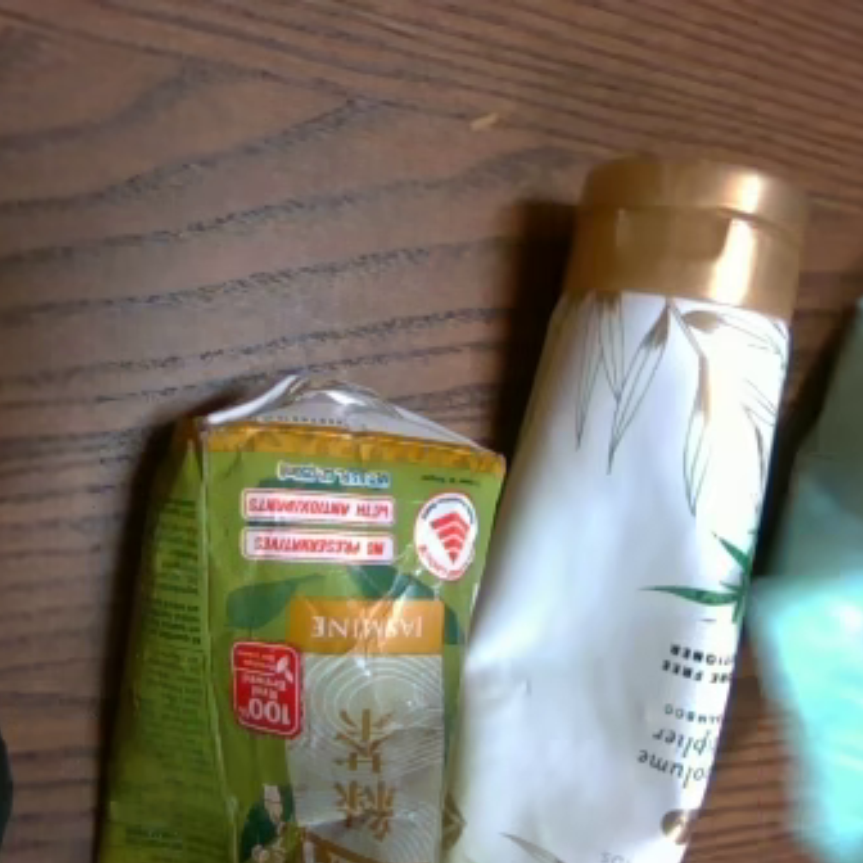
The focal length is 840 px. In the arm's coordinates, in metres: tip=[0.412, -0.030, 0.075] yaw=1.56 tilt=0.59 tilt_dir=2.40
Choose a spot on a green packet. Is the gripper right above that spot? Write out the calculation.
Green packet: at (322, 491)
Spot straight below the gripper: (325, 673)
Offset right in the picture ≈ 0.001 m
Offset up in the picture ≈ 0.028 m
Picture right, in the arm's axes = (cos(yaw), sin(yaw)) = (cos(1.56), sin(1.56)) = (0.011, 1.000)
Picture up, in the arm's axes = (-sin(yaw), cos(yaw)) = (-1.000, 0.011)
Move = offset right · picture right + offset up · picture up = 0.001 · (0.011, 1.000) + 0.028 · (-1.000, 0.011) = (-0.028, 0.001) m
Target = tip + move = (0.412, -0.030) + (-0.028, 0.001) = (0.384, -0.029) m
Distance to move = √((-0.028)² + 0.001²) = 0.028 m
Lined up (within 0.02 m)? 0.028 ≥ 0.02, so no
